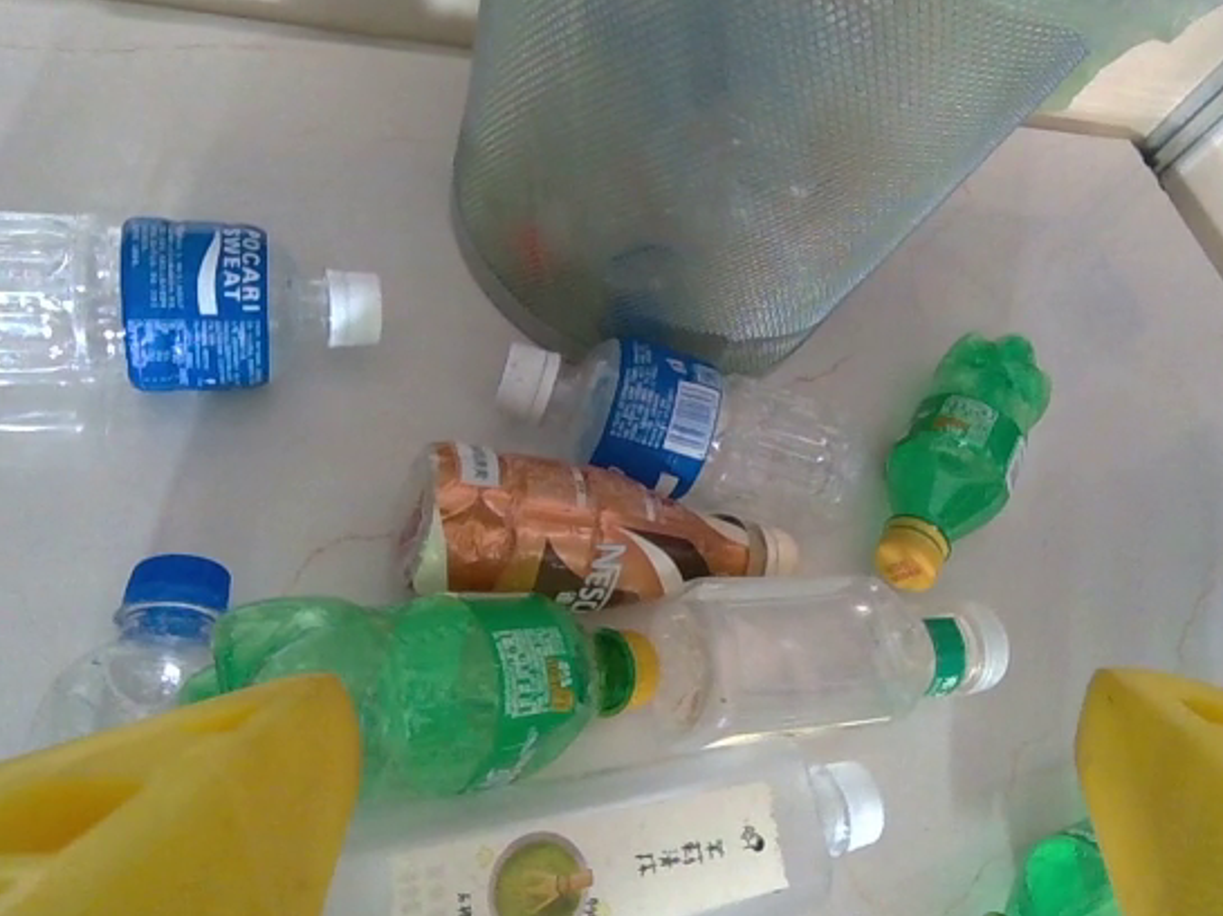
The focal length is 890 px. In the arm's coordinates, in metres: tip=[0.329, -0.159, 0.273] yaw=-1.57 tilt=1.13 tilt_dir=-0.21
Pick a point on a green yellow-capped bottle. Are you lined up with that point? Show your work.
Green yellow-capped bottle: at (434, 667)
Where the gripper would land if lowered vertically: (431, 913)
Offset right in the image ≈ -0.013 m
Offset up in the image ≈ 0.057 m
Image right, in the arm's axes = (cos(yaw), sin(yaw)) = (cos(-1.57), sin(-1.57)) = (0.001, -1.000)
Image up, in the arm's axes = (-sin(yaw), cos(yaw)) = (1.000, 0.001)
Move = offset right × image right + offset up × image up = -0.013 × (0.001, -1.000) + 0.057 × (1.000, 0.001) = (0.057, 0.013) m
Target = tip + move = (0.329, -0.159) + (0.057, 0.013) = (0.386, -0.146) m
Distance to move = √(0.057² + 0.013²) = 0.058 m
Lined up (within 0.02 m)? 0.058 ≥ 0.02, so no
